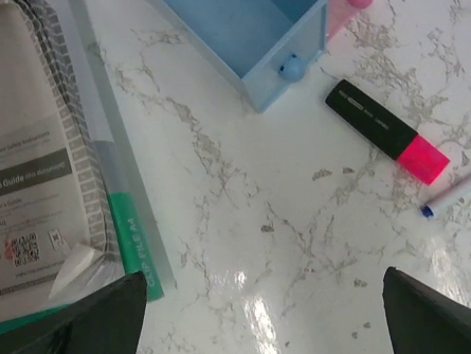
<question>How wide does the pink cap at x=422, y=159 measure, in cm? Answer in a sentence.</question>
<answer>The real-world width of the pink cap at x=422, y=159 is close to 3.3 cm.</answer>
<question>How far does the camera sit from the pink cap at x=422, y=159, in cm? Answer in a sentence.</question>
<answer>From the lens, the pink cap at x=422, y=159 is about 31.2 cm away.</answer>
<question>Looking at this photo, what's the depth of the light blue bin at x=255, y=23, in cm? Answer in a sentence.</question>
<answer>From where the picture was taken, the light blue bin at x=255, y=23 is about 33.9 cm away.</answer>
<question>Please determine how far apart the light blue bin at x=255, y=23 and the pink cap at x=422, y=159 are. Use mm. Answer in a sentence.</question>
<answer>In the real scene, the light blue bin at x=255, y=23 and the pink cap at x=422, y=159 are separated by 174 mm, point to point.</answer>
